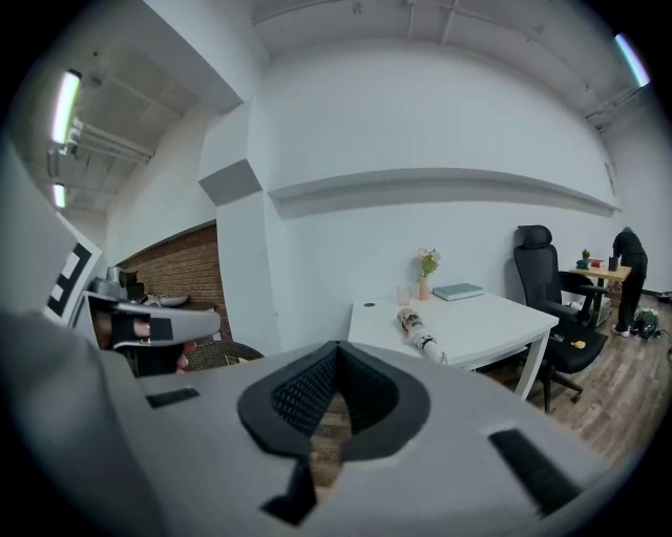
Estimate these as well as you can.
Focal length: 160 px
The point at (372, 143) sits 75.2 cm from the camera.
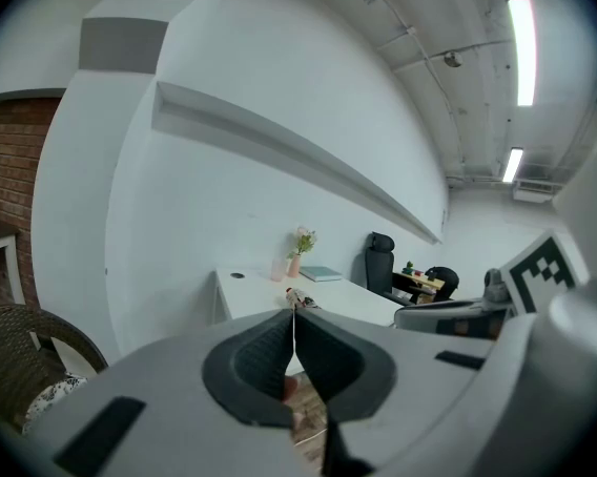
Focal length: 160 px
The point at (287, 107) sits 61.9 cm from the camera.
